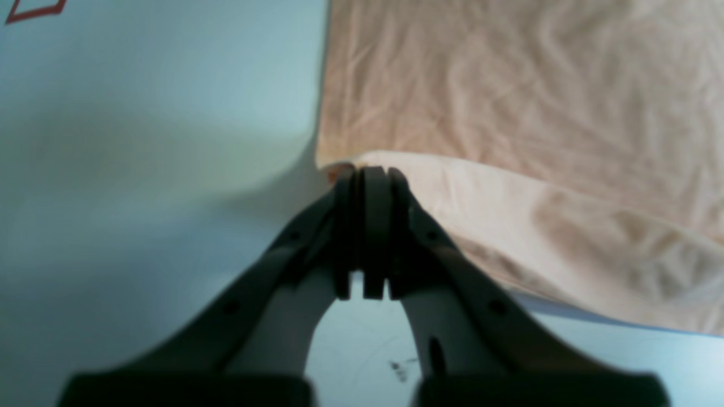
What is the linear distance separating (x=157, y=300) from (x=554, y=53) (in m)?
0.344

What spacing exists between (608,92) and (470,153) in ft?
0.384

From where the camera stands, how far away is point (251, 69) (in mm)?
240

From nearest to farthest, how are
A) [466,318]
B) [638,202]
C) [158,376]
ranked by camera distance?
[158,376] < [466,318] < [638,202]

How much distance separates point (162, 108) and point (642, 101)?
365 millimetres

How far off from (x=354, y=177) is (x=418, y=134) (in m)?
0.127

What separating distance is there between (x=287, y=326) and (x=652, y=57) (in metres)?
0.324

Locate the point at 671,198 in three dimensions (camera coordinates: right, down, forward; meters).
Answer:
(0.211, -0.006, 0.211)

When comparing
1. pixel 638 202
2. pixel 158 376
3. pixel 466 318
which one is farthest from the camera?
pixel 638 202

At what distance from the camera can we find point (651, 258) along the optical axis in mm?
204

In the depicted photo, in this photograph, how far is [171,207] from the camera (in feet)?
0.733

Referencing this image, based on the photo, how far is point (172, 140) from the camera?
232 mm

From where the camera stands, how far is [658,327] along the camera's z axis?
7.76 inches

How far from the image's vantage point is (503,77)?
9.06 inches

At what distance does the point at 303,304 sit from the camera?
0.268 ft

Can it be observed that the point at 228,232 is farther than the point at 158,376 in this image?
Yes

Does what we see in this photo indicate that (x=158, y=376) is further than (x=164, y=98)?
No

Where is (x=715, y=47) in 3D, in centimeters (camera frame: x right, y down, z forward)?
(27.6, -12.7, 23.6)

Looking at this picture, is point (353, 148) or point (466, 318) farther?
point (353, 148)

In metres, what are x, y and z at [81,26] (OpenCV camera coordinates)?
(-0.238, -0.150, 0.250)

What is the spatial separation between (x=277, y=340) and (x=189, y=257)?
0.183 meters

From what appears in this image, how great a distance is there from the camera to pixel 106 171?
230mm

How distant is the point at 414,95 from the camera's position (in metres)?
0.229
